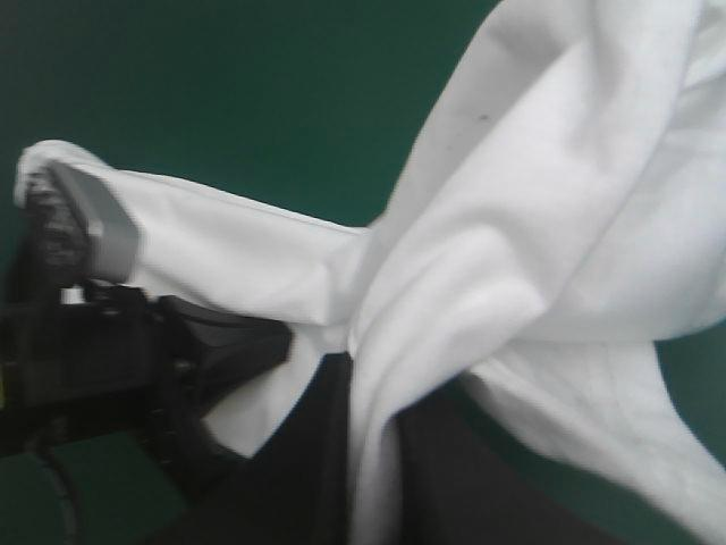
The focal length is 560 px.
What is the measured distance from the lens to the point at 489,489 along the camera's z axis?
2.78 inches

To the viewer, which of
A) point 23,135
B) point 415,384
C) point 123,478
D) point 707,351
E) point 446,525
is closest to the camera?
point 446,525

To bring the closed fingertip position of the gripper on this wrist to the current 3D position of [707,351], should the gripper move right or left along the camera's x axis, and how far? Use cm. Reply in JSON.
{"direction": "right", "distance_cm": 14.1}

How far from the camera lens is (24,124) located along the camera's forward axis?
0.51 metres

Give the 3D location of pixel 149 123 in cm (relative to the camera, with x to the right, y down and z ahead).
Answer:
(-16.4, -9.5, 43.6)

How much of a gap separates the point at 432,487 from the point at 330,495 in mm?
13

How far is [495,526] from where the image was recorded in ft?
0.20

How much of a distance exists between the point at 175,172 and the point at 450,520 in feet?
1.26

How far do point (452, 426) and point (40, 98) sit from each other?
54.7 cm

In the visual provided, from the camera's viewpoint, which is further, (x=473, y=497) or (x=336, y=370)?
(x=336, y=370)

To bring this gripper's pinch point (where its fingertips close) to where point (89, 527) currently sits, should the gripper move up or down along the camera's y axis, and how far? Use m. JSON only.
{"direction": "down", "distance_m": 0.154}

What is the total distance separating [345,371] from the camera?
107mm

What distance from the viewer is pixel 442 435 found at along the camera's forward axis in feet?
0.28

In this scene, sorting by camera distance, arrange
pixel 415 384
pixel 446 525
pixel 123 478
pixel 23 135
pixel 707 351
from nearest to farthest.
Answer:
pixel 446 525, pixel 415 384, pixel 707 351, pixel 123 478, pixel 23 135

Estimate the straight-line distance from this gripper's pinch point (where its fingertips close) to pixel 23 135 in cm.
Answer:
51.3

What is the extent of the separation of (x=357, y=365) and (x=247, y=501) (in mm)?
41

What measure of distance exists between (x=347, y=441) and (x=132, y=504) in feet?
1.10

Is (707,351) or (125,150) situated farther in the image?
(125,150)

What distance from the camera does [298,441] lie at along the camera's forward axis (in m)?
0.08

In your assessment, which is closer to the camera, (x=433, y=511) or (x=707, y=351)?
(x=433, y=511)

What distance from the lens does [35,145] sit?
1.604ft

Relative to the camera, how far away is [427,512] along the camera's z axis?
2.64 inches

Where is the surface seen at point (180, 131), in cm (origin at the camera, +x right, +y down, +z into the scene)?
(-13.4, -8.5, 41.8)

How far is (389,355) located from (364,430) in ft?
0.05

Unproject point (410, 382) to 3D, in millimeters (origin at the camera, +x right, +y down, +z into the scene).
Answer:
(9, 25, 101)

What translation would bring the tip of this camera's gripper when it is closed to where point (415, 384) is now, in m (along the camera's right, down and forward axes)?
(0.008, -0.007, -0.022)

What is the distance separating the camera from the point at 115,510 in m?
0.37
